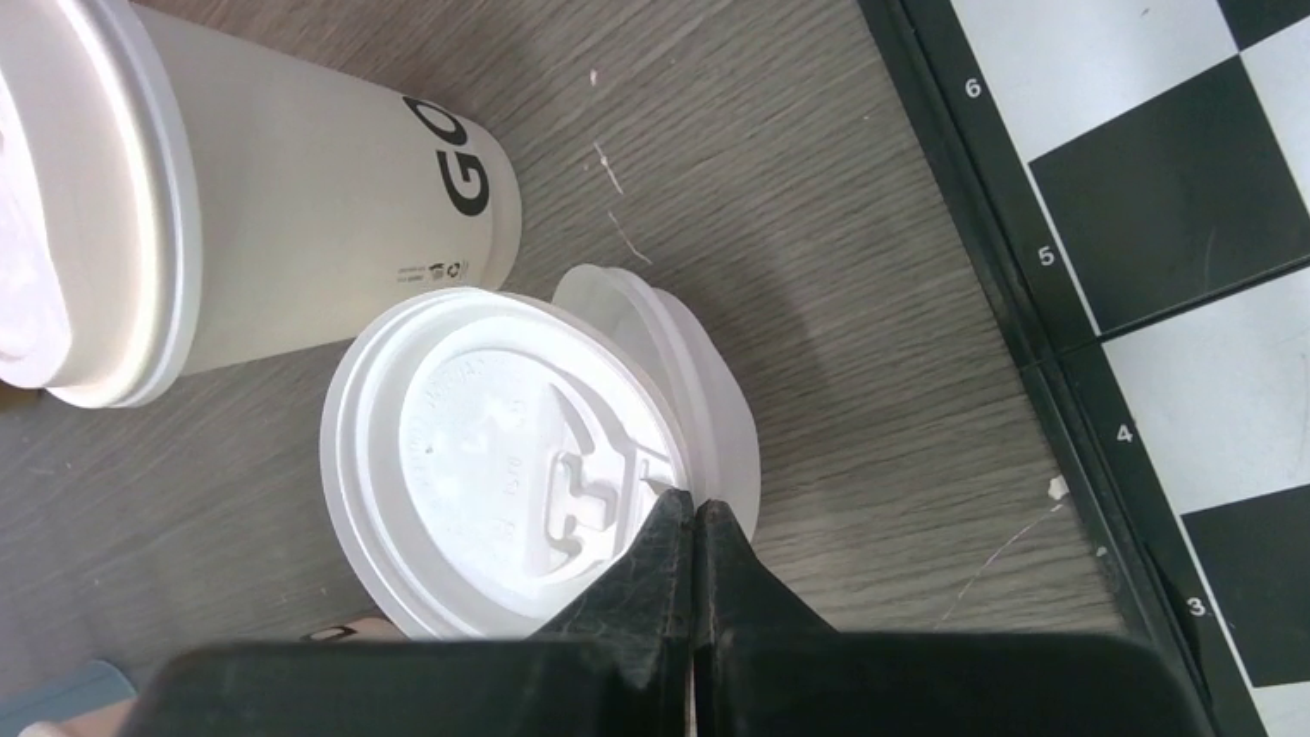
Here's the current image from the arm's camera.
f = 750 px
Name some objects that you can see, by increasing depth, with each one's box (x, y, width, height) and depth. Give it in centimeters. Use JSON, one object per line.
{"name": "white plastic cup lid", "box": [553, 265, 208, 272], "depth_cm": 16.4}
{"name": "white plastic cup lid", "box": [322, 288, 365, 349], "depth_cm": 17.0}

